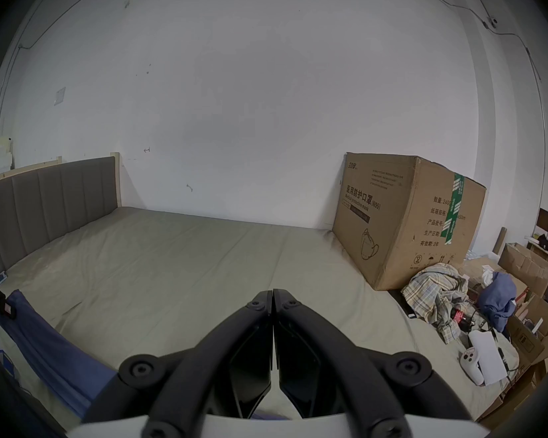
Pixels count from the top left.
the point at (177, 191) distance to camera:
1.06 metres
3D distance between the point at (165, 96) and the point at (177, 191):
0.60 metres
the point at (293, 239) depth:
0.96 metres
the point at (340, 214) distance to camera:
1.05 metres
measured depth of the point at (165, 96):
0.86 metres
